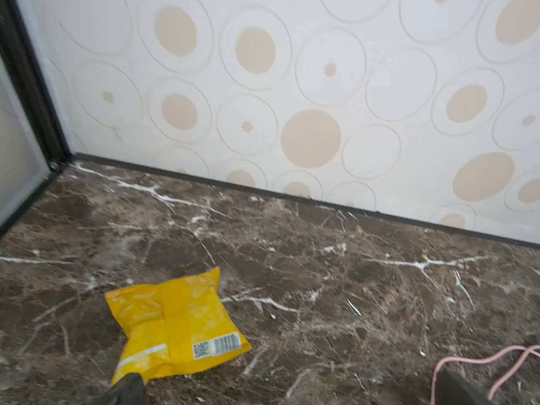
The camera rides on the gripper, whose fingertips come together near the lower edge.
the barcode label @ (224, 344) horizontal offset from tool tip ... Left 6.4 cm.
L/R offset from the jaws to the yellow packet @ (174, 320) ... Left 11.3 cm.
the barcode label @ (224, 344) along-axis distance ahead of gripper ... 15.7 cm.
